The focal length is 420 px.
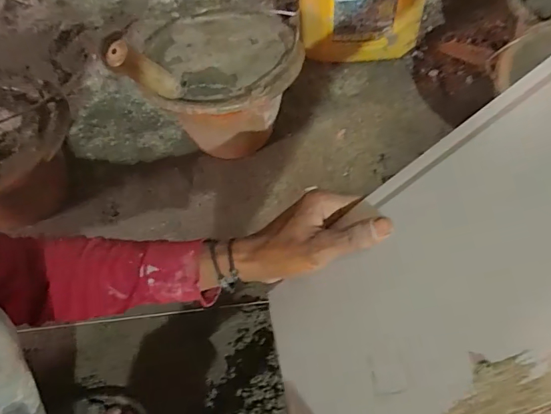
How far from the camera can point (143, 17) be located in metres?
1.009

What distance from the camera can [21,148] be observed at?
0.624 metres

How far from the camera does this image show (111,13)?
1013mm

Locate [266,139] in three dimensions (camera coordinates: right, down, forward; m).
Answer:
(-0.018, -0.127, 0.798)

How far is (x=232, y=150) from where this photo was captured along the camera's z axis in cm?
80.6

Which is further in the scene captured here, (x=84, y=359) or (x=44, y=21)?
(x=44, y=21)

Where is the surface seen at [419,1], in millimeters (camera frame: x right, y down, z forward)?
(264, -376, 772)

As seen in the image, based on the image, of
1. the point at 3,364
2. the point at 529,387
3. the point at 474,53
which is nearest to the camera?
the point at 529,387

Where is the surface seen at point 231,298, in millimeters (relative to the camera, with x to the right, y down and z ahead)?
(-67, 139, 643)

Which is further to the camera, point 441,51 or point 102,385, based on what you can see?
point 441,51

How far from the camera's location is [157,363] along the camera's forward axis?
1.963 ft

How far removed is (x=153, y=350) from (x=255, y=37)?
525 millimetres

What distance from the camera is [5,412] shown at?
0.980 ft

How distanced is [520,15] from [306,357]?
70.2 centimetres

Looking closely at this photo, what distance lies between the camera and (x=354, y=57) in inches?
34.19

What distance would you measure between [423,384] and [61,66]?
0.965 m

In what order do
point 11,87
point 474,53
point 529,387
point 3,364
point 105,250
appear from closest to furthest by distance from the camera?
1. point 529,387
2. point 3,364
3. point 105,250
4. point 11,87
5. point 474,53

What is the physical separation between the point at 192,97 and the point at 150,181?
0.628ft

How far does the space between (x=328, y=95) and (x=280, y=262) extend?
21.54 inches

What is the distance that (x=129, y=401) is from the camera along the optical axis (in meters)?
0.558

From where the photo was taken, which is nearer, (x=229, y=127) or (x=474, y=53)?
(x=229, y=127)

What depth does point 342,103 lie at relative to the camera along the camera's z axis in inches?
32.62

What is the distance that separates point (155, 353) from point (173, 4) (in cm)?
82.1
